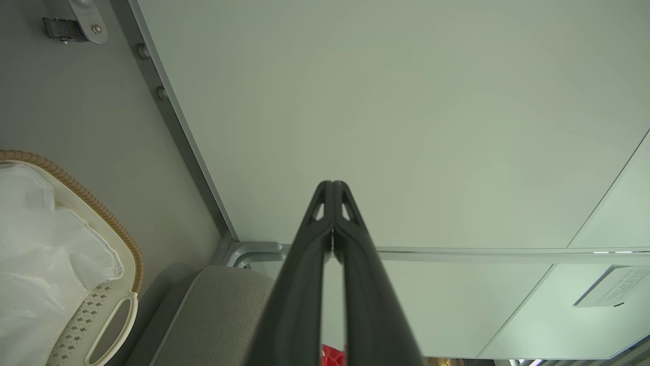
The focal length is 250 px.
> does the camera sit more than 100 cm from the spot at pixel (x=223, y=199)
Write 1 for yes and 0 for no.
0
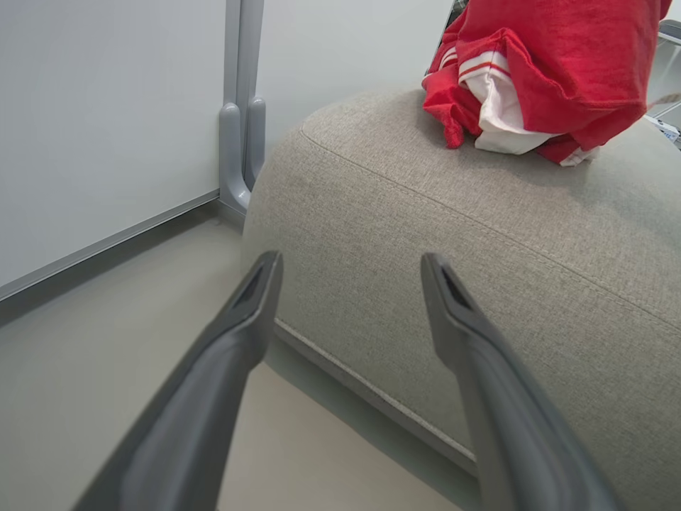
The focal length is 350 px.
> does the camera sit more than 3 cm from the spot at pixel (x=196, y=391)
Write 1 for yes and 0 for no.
1
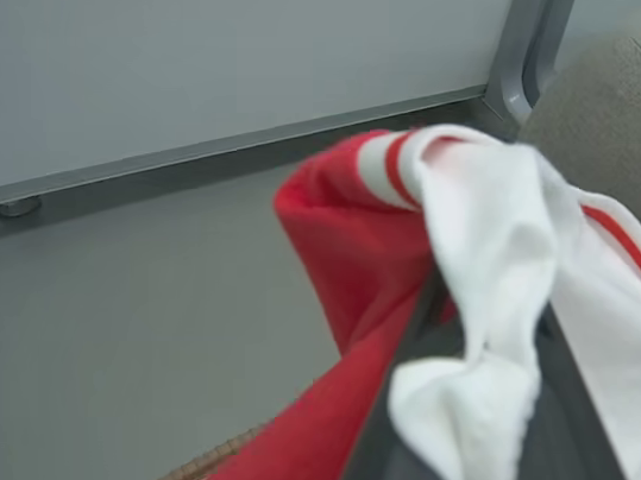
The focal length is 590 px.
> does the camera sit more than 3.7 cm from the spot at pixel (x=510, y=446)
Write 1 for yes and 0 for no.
1
